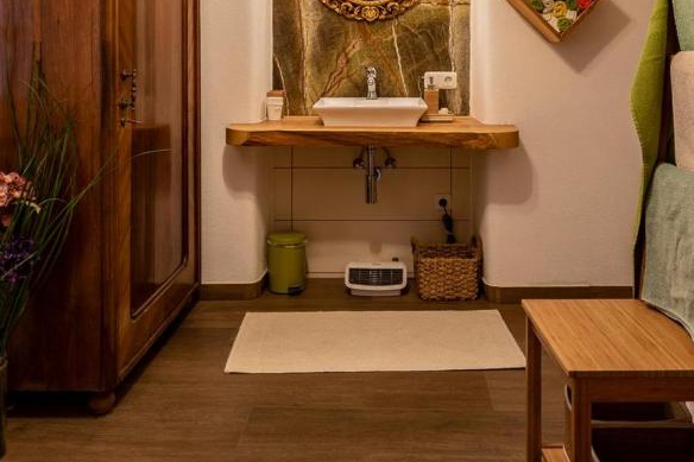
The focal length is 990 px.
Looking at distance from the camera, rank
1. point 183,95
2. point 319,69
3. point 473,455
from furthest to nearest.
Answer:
point 319,69 > point 183,95 > point 473,455

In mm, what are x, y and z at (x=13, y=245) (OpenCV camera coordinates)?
(-864, 37, 2537)

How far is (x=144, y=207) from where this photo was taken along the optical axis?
338 cm

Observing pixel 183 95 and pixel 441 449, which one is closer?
pixel 441 449

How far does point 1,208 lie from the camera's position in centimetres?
255

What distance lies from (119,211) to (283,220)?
6.63 ft

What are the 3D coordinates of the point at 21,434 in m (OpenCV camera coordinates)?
(-0.93, 0.58, 2.81)

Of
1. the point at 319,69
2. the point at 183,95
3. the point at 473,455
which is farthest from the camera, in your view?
the point at 319,69

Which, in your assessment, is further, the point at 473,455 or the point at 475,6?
the point at 475,6

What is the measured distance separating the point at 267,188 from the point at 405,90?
2.74 ft

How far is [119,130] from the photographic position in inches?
117

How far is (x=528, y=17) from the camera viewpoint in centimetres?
435

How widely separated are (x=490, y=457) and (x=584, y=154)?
83.5 inches

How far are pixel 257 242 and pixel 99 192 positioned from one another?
5.62 feet

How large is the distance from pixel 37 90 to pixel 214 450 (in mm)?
1156

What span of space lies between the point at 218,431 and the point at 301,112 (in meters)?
2.38

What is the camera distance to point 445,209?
4943 mm

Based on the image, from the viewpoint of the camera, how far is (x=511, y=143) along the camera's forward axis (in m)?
4.24

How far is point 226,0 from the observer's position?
14.4 feet

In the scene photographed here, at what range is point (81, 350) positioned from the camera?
9.62ft

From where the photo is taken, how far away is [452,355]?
3.60m

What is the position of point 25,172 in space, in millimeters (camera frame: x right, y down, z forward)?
(-887, -161, 2696)

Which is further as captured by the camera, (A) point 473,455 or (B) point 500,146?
(B) point 500,146
